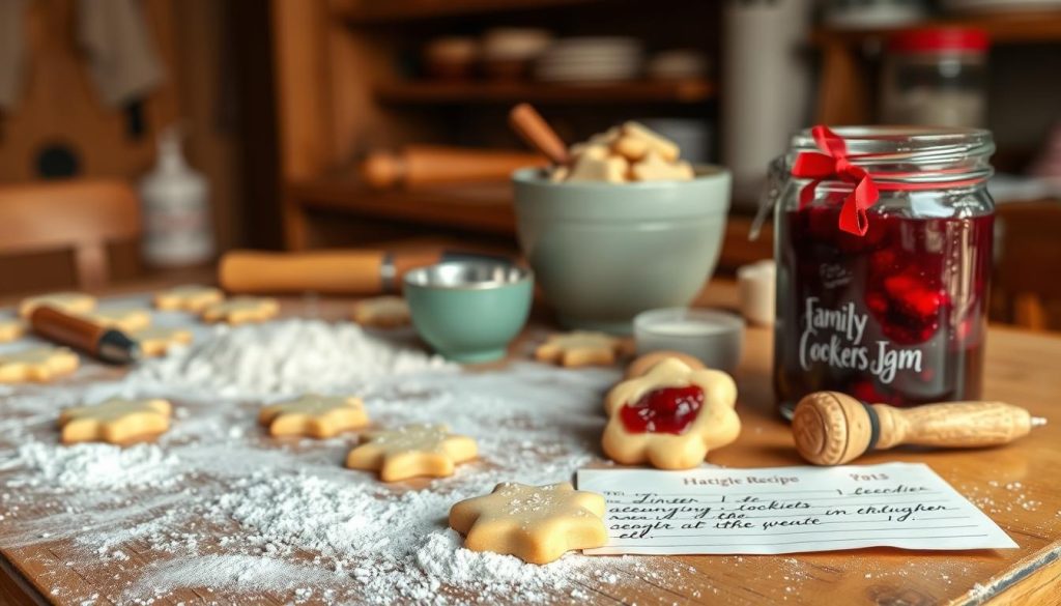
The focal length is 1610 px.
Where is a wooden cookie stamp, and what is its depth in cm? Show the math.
Position in the image: (894, 426)
Endpoints: (793, 430), (1045, 422)
Apparent size = sqrt((1045 - 793)**2 + (430 - 422)**2) = 252 px
True size ~ 9.7 cm
Depth = focal length * true size / apparent size = 1610 * 9.7 / 252 = 62.0 cm
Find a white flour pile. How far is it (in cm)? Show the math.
Position in the image: (283, 361)
Endpoints: (137, 371), (449, 364)
Apparent size = sqrt((449 - 137)**2 + (371 - 364)**2) = 312 px
True size ~ 14.9 cm
Depth = focal length * true size / apparent size = 1610 * 14.9 / 312 = 76.9 cm
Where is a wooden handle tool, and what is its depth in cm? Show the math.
Position in the image: (327, 270)
Endpoints: (218, 275), (509, 260)
Apparent size = sqrt((509 - 218)**2 + (275 - 260)**2) = 291 px
True size ~ 17.1 cm
Depth = focal length * true size / apparent size = 1610 * 17.1 / 291 = 94.6 cm
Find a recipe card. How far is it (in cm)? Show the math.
Position in the image: (785, 511)
Endpoints: (578, 488), (1011, 539)
Apparent size = sqrt((1011 - 578)**2 + (539 - 488)**2) = 436 px
True size ~ 15.8 cm
Depth = focal length * true size / apparent size = 1610 * 15.8 / 436 = 58.3 cm
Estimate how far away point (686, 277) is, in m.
0.829
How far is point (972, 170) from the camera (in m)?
0.636
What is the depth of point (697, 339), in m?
0.739
